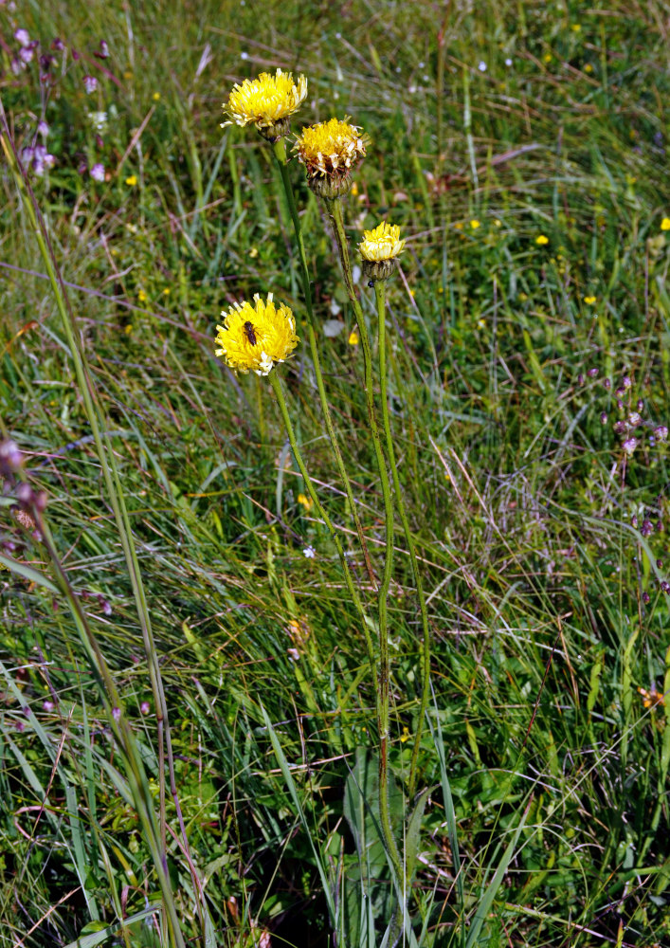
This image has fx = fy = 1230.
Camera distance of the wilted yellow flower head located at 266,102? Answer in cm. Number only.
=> 60.2
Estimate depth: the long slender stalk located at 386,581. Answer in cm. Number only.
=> 60.8
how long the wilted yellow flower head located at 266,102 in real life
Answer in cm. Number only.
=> 4.5
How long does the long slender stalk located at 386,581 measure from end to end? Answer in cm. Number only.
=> 33.1
